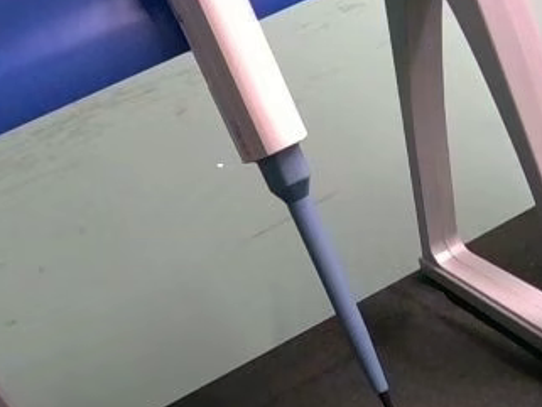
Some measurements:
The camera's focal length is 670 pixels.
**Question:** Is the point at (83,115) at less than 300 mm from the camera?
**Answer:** No.

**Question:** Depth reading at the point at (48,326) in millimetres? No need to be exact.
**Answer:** Approximately 677 mm.

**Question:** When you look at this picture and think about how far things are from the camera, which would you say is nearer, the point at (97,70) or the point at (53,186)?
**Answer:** The point at (97,70).

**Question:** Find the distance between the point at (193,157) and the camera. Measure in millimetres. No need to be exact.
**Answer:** Approximately 696 mm.

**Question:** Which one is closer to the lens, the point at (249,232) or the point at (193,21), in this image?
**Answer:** The point at (193,21).

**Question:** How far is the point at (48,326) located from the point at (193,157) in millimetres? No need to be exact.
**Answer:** Approximately 232 mm.

